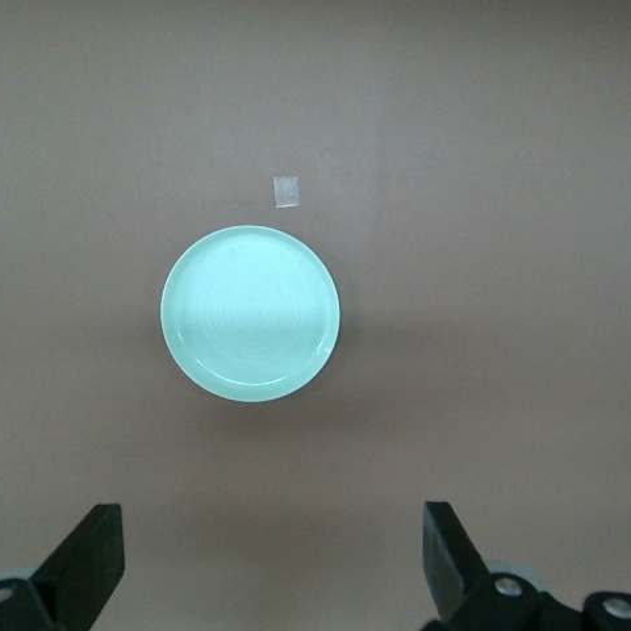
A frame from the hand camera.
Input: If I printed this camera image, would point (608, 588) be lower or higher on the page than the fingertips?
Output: lower
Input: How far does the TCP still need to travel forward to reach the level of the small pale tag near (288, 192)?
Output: ~37.3 centimeters
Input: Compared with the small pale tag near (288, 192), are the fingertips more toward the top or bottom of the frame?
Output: bottom
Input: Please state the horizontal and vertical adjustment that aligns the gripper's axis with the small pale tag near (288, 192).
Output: left: 0.7 centimeters, up: 16.2 centimeters
